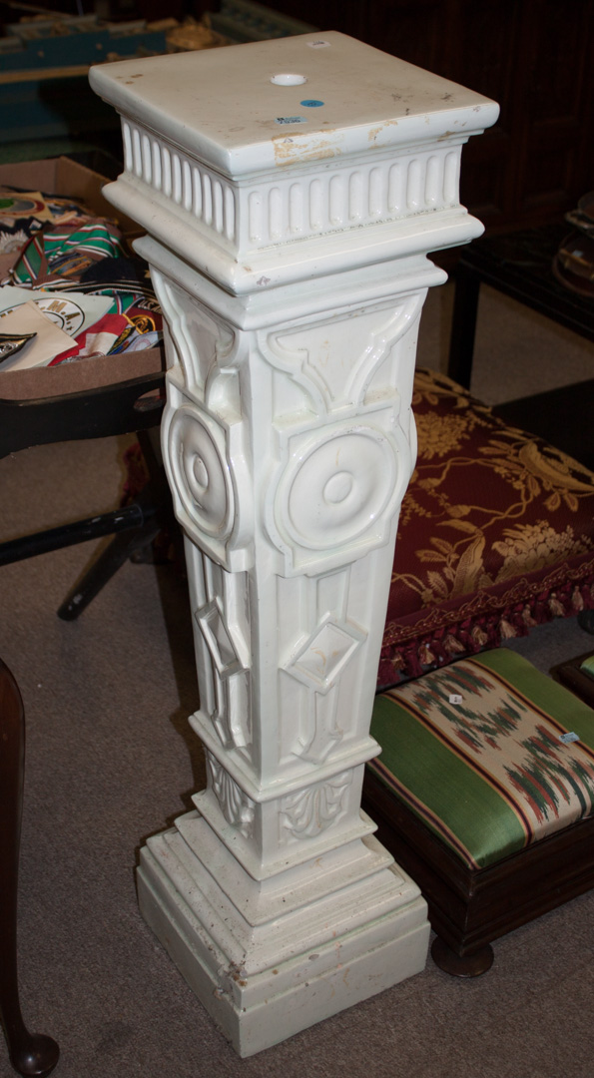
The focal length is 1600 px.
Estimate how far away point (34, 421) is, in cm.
196.7
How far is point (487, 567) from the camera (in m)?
2.371
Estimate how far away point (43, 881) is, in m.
2.220
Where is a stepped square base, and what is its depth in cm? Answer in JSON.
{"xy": [292, 938], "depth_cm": 191.9}
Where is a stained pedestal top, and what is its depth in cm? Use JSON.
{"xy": [291, 103], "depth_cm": 150.2}
